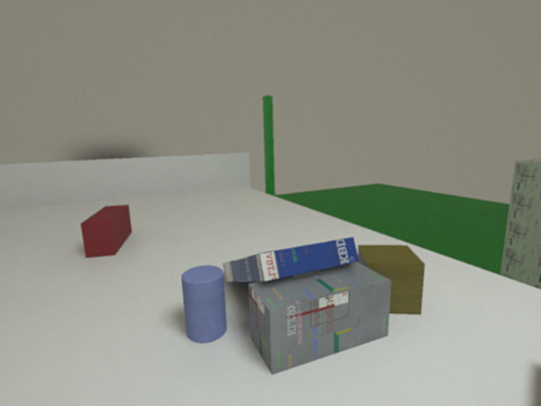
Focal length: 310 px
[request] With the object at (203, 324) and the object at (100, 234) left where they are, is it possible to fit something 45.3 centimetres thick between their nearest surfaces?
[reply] No
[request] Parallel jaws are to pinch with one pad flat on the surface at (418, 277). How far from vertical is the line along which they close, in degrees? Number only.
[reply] 90
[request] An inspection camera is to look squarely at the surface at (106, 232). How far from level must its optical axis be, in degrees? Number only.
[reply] 0
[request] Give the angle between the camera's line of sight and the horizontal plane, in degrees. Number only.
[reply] 12
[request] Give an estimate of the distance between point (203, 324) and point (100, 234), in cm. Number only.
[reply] 24.3
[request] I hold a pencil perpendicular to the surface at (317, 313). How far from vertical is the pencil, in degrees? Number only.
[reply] 90
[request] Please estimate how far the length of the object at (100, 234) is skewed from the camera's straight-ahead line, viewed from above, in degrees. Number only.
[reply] 12
